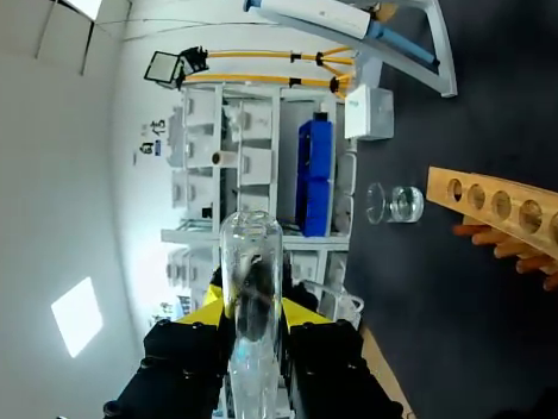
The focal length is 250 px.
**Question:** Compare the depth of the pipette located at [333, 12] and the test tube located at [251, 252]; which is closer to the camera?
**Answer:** the test tube

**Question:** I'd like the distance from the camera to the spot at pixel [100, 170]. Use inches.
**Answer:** approx. 78.8 inches

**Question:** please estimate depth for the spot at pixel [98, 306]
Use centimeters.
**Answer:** approx. 191.7 centimeters

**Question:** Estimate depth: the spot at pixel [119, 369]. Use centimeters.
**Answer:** approx. 209.9 centimeters

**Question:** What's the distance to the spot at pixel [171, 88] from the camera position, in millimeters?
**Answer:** approx. 1491 millimeters

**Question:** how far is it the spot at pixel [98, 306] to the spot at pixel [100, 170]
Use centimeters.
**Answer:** approx. 138.8 centimeters

